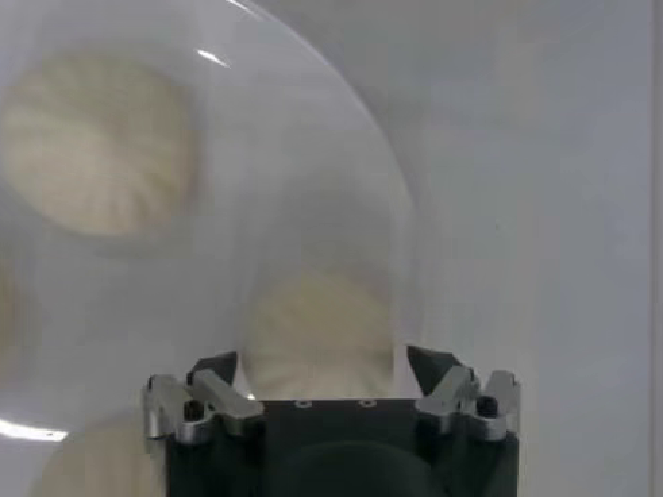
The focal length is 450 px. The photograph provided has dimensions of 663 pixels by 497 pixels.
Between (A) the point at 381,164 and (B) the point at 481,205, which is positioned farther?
(B) the point at 481,205

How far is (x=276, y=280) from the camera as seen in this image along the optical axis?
23.1 centimetres

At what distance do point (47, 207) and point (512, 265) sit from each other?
269 millimetres

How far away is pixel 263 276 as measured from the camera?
0.753ft

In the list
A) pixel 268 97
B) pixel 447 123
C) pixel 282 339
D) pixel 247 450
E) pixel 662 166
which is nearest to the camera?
pixel 247 450

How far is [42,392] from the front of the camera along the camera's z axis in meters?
0.192

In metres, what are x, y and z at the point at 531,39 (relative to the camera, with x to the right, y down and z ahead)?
(0.134, -0.140, 0.307)

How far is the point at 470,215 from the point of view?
286 millimetres

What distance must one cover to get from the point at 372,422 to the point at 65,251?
154mm

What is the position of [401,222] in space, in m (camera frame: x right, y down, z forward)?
(0.037, -0.014, 0.239)

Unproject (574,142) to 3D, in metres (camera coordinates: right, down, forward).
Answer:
(0.168, -0.074, 0.319)

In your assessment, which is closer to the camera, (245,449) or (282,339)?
(245,449)

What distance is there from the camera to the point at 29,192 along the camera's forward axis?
19.0 centimetres

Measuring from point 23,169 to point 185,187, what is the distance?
0.071m

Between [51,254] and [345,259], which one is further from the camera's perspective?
[345,259]

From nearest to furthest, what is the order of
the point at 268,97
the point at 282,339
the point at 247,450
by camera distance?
1. the point at 247,450
2. the point at 268,97
3. the point at 282,339

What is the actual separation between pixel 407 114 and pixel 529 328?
0.162 meters

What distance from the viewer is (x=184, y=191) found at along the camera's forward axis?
21.6 cm

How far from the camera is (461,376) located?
0.590ft

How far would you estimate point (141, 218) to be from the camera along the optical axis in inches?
8.21

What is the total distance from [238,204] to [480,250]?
0.157 meters

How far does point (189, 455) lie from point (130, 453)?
92mm

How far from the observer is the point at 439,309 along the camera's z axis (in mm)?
275
